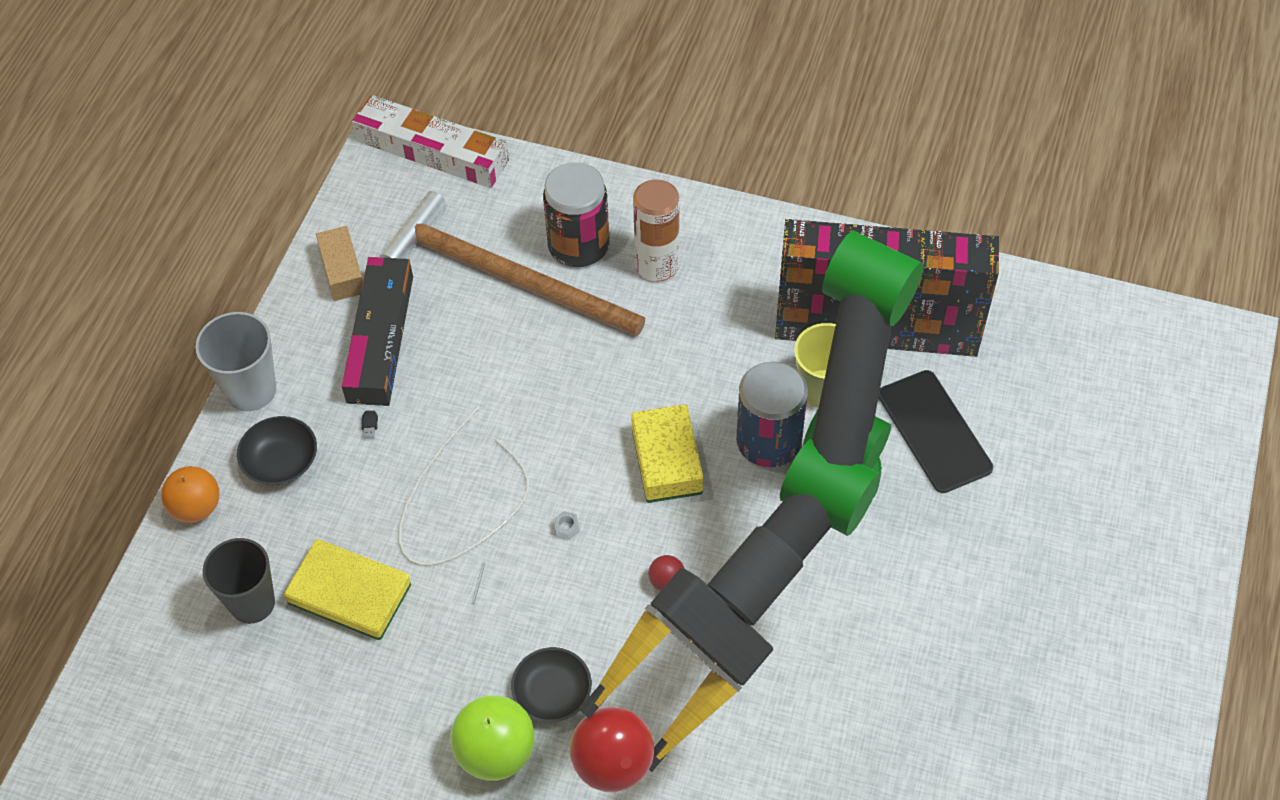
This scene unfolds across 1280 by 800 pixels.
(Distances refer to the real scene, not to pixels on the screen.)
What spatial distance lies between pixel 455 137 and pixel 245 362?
392 millimetres

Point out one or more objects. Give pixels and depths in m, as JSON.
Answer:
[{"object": "can", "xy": [656, 230], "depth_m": 1.996}, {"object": "box", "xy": [340, 262], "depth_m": 2.066}]

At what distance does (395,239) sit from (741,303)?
16.66 inches

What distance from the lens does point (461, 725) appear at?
171.1cm

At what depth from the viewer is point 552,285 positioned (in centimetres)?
205.3

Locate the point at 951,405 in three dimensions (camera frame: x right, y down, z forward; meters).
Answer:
(0.353, 0.006, 1.973)

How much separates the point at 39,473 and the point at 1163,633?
1.838 meters

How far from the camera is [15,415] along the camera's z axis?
289.9 centimetres

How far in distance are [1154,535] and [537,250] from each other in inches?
31.14

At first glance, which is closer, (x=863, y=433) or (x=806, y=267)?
(x=863, y=433)

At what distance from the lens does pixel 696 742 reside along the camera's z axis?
1.770 meters

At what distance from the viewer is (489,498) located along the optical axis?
6.325 ft

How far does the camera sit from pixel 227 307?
9.879 feet

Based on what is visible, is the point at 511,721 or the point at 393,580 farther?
the point at 393,580

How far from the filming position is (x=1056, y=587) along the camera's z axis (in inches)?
73.11

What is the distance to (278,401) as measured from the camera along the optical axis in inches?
78.81

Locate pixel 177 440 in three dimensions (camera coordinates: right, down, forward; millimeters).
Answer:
(-763, 67, 2867)

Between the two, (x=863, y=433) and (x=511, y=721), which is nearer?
(x=863, y=433)
